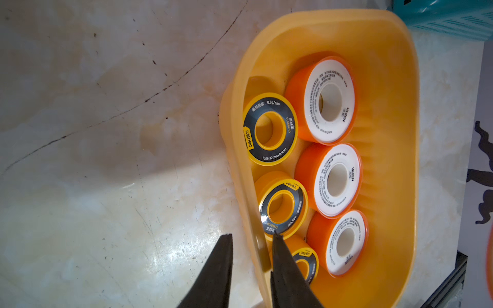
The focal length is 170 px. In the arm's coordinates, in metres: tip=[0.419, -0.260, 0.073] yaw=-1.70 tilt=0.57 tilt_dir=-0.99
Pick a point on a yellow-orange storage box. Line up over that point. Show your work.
Yellow-orange storage box: at (387, 134)
Spot straight below the gripper: (248, 246)
Gap right in the picture ≈ 0.153 m
Gap up in the picture ≈ 0.055 m
Picture right, in the arm's axes = (cos(yaw), sin(yaw)) = (cos(-1.70), sin(-1.70)) = (-0.129, -0.992)
Picture up, in the arm's axes = (-sin(yaw), cos(yaw)) = (0.992, -0.129)
Move = gap right * picture right + gap up * picture up = 0.153 * (-0.129, -0.992) + 0.055 * (0.992, -0.129) = (0.035, -0.159) m
Goal = tip + move = (0.419, -0.260) + (0.035, -0.159) = (0.454, -0.419) m
Length of the move = sqrt(0.035^2 + (-0.159)^2) = 0.163 m
Already lined up (within 0.02 m)? 0.163 >= 0.02, so no
